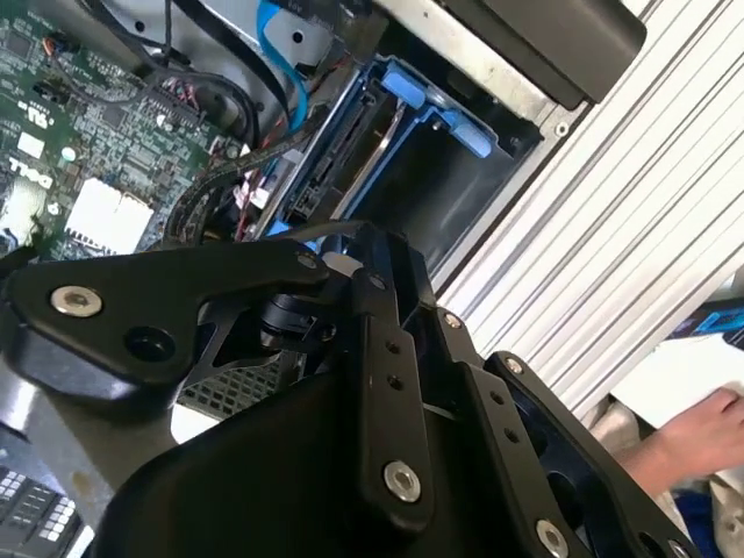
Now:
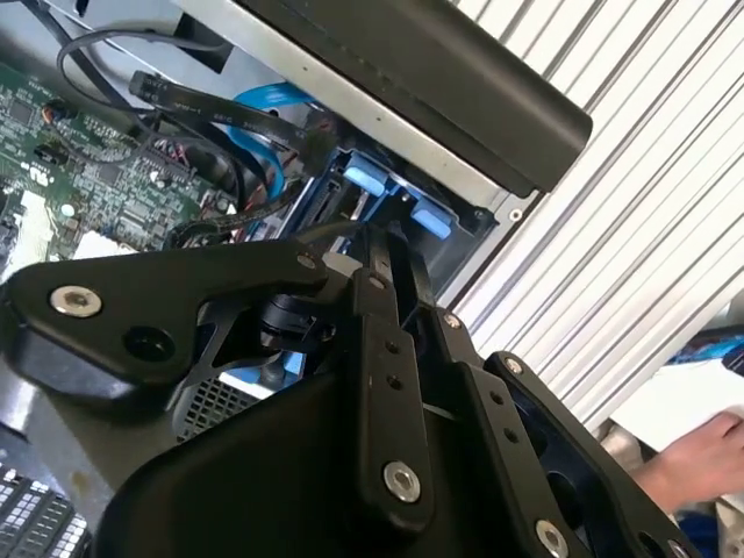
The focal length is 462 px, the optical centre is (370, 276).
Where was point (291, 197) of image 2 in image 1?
[316, 124]
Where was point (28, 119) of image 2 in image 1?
[26, 53]
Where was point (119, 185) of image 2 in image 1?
[123, 129]
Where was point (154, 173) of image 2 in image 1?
[160, 117]
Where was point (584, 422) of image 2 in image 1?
[590, 391]
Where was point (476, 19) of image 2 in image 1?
out of view
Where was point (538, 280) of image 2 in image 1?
[551, 242]
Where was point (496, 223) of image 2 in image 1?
[541, 139]
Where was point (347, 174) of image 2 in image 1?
[384, 84]
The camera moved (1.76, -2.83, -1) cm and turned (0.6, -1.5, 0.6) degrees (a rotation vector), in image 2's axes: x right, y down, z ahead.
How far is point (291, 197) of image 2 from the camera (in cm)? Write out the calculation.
In image 1: (316, 124)
Lens distortion: small
With the camera's turn undone = (316, 124) rotated by (-0.6, 1.5, -0.6) degrees = (327, 130)
Disparity in y = 130 - 197 = -67 px
Pixels from centre = 130 - 276 = -146 px
Depth = (focal length × move down - pixels from centre × move ahead) / disparity = (462 × (-2.83) - (-146) × (-1)) / (-67) = (-1307.46 - 146) / (-67) = -1453.46 / (-67) = 21.7 cm
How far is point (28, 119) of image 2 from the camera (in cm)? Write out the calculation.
In image 1: (26, 53)
Lens distortion: small
With the camera's turn undone = (26, 53) rotated by (-0.6, 1.5, -0.6) degrees = (44, 67)
Disparity in y = 67 - 119 = -52 px
Pixels from centre = 67 - 276 = -209 px
Depth = (focal length × move down - pixels from centre × move ahead) / disparity = (462 × (-2.83) - (-209) × (-1)) / (-52) = (-1307.46 - 209) / (-52) = -1516.46 / (-52) = 29.2 cm
